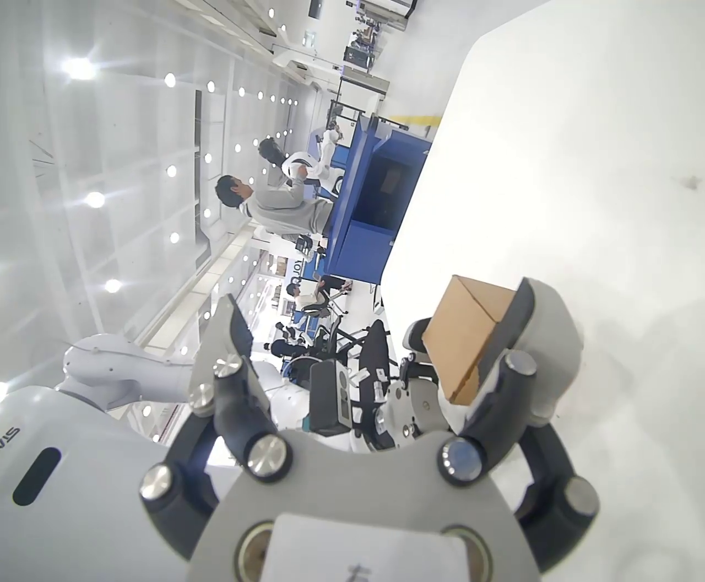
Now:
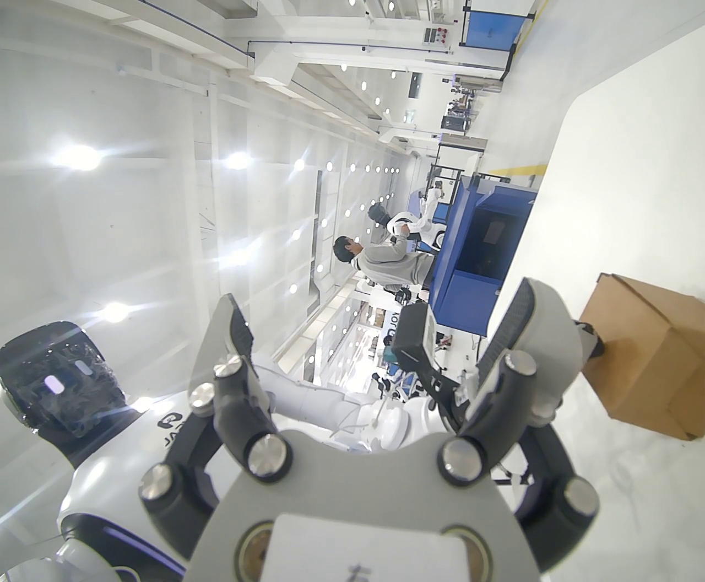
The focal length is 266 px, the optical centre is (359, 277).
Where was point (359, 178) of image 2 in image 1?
[250, 107]
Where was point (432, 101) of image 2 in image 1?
[334, 26]
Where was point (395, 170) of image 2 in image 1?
[293, 102]
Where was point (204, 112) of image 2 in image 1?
[34, 1]
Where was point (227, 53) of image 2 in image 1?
out of view
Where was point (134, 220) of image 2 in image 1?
out of view
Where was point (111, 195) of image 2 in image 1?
out of view
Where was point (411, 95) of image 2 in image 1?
[311, 13]
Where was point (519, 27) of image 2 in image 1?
out of view
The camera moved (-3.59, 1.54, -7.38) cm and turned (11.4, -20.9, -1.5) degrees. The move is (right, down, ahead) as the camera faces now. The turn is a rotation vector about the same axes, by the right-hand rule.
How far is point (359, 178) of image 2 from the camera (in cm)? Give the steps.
Same point in image 1: (250, 107)
Lens distortion: small
With the camera's turn undone = (250, 107) rotated by (-11.4, 20.9, 1.5) degrees = (361, 182)
Shift in y = 182 − 178 = 4 px, too small to triangulate
Depth ≈ 661.6 cm
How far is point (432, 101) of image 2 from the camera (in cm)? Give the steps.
Same point in image 1: (334, 26)
Lens distortion: too large to triangulate
Depth ≈ 598.5 cm
